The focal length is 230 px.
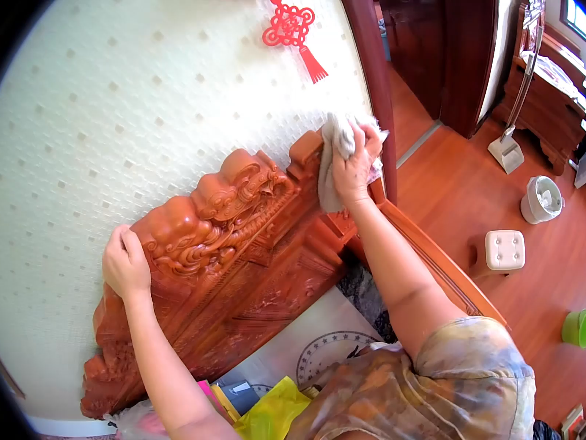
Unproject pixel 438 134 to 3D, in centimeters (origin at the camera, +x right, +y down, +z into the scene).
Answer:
(103.8, -63.7, 130.2)

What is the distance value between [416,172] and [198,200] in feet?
4.445

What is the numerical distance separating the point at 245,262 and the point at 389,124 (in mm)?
488

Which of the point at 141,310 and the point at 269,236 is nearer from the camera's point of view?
the point at 141,310

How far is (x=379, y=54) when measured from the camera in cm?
32.7

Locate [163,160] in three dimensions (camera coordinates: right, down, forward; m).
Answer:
(-0.191, -0.087, 0.282)

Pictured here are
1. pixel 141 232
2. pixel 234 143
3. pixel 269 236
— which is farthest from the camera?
pixel 269 236

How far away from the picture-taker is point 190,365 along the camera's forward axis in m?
0.588

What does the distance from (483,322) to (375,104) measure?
488mm

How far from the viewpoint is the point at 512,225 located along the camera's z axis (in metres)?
0.924

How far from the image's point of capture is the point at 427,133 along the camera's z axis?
1.332 m

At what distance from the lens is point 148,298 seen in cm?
23.7

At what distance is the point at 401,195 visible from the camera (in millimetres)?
1237

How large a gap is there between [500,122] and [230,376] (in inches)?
105.52

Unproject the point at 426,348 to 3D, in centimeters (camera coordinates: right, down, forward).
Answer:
(13.5, 13.2, 17.4)

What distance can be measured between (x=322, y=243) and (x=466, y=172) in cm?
124.8

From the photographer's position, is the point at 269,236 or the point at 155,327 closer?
the point at 155,327

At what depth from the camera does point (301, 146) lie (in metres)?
0.340

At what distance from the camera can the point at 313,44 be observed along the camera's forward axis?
0.269 m

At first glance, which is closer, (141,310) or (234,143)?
(141,310)

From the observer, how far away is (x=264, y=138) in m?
0.372

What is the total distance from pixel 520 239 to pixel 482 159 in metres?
0.675

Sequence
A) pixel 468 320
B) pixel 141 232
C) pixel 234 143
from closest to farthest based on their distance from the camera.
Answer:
pixel 468 320, pixel 141 232, pixel 234 143
